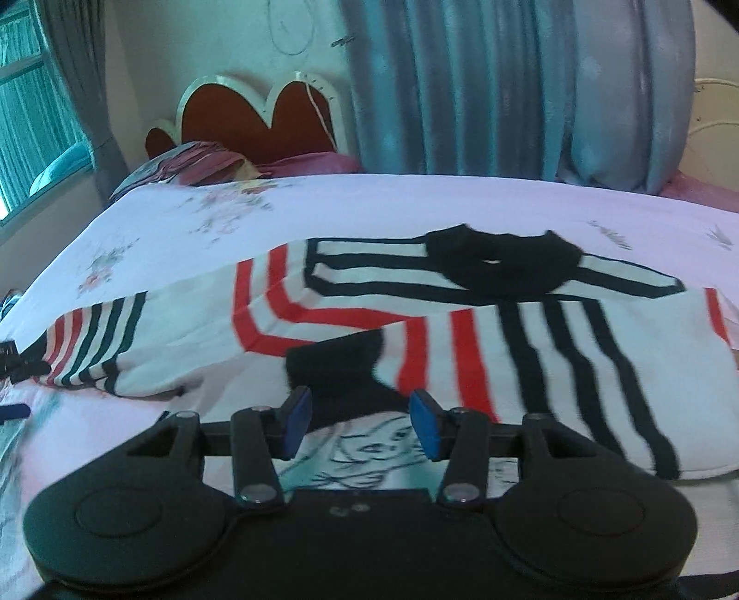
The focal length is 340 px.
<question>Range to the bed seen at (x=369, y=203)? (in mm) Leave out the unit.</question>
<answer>423</answer>
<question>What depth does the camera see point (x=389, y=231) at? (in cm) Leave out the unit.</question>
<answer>36.1</answer>
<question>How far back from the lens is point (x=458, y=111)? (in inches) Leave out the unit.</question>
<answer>46.4</answer>
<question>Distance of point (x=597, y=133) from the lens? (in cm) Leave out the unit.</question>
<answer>94.7</answer>
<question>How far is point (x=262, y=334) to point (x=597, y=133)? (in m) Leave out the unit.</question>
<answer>1.380</answer>
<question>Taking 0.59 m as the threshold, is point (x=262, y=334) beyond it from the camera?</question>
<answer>nope</answer>
